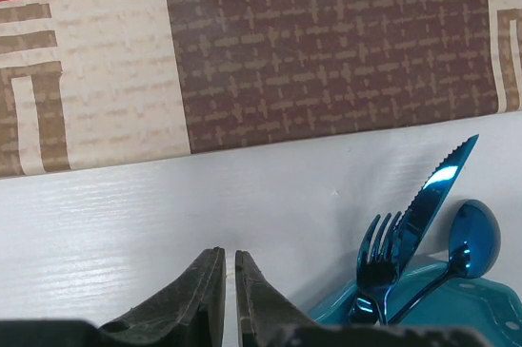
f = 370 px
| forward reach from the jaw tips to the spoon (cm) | 6 |
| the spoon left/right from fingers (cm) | right 15 |
